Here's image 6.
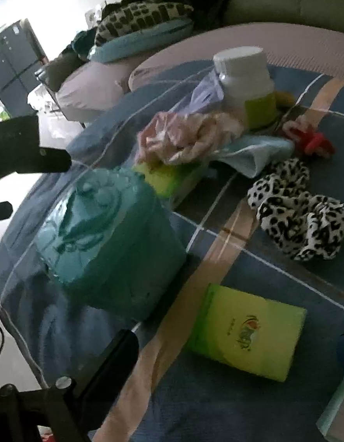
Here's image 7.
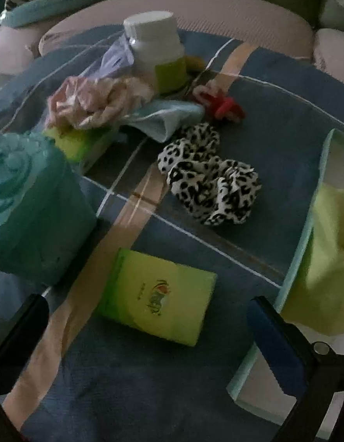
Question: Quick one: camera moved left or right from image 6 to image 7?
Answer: right

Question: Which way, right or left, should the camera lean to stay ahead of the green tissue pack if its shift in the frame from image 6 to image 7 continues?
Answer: left

